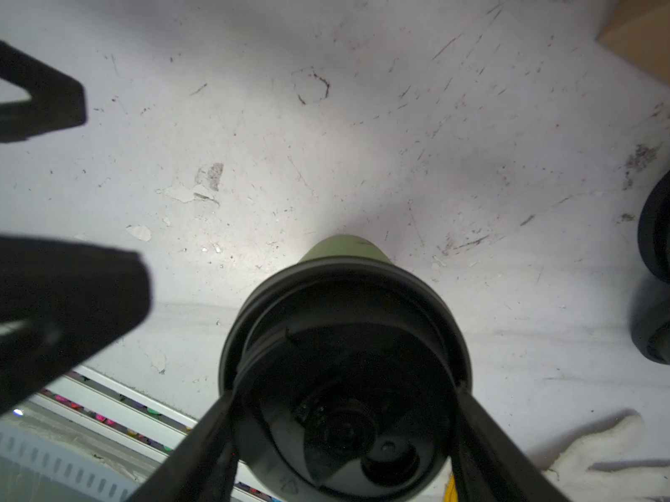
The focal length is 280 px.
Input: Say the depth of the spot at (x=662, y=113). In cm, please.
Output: 16.7 centimeters
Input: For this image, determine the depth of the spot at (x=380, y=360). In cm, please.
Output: 7.9 centimeters
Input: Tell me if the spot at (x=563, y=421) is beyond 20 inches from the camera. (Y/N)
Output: N
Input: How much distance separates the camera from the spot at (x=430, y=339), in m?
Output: 0.085 meters
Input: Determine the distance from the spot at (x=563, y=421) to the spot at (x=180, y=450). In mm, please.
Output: 286 millimeters
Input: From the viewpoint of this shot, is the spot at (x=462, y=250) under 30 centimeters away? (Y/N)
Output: Y
